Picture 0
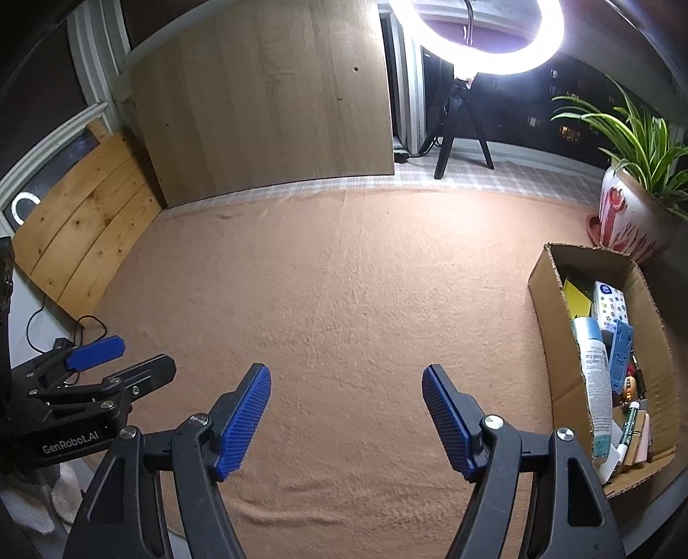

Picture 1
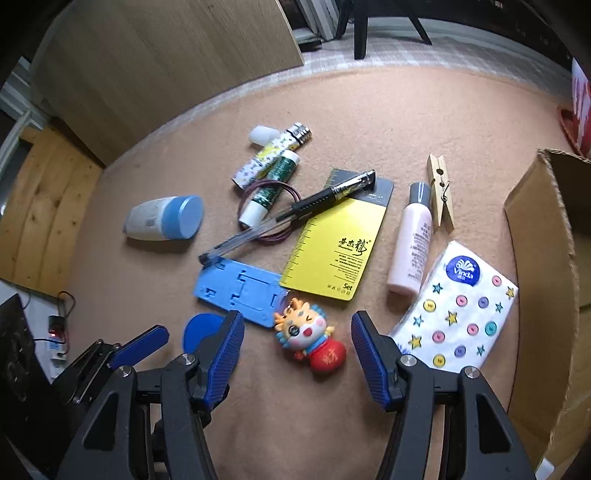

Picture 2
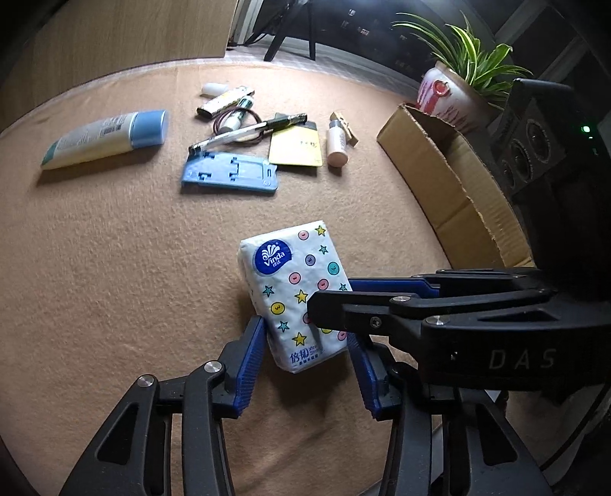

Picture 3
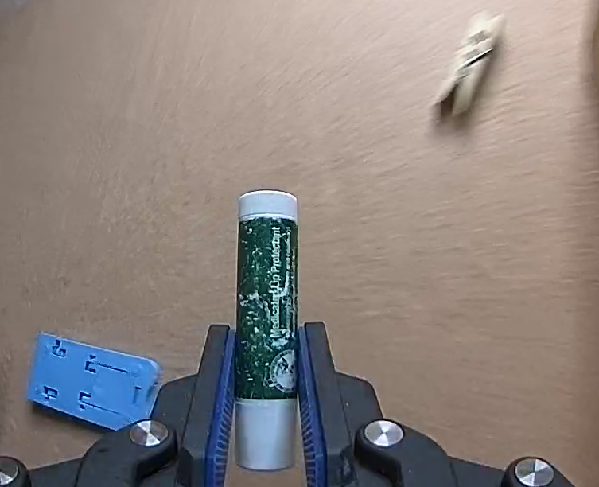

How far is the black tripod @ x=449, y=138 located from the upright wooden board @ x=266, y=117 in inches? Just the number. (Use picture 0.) 12.8
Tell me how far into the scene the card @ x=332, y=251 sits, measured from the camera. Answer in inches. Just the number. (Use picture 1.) 5.7
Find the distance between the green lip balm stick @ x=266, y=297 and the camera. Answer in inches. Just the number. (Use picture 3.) 4.2
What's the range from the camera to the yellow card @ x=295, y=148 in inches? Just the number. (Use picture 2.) 8.6
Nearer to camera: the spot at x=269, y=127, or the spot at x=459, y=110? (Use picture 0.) spot at x=459, y=110
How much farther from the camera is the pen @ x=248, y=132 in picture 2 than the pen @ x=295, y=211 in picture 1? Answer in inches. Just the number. 1.8
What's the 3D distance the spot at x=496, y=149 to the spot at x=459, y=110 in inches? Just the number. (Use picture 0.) 7.9
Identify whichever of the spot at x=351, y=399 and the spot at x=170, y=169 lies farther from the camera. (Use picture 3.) spot at x=170, y=169
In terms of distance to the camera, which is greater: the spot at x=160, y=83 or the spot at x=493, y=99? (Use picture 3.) spot at x=160, y=83
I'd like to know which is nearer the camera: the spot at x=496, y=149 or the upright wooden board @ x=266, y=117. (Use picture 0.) upright wooden board @ x=266, y=117
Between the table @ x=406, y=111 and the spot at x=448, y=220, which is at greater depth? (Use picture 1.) table @ x=406, y=111
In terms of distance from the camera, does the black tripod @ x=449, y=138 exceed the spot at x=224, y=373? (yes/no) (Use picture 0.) yes
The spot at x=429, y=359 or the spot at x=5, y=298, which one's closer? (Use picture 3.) spot at x=429, y=359
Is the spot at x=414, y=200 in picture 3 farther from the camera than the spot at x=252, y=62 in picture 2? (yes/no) no
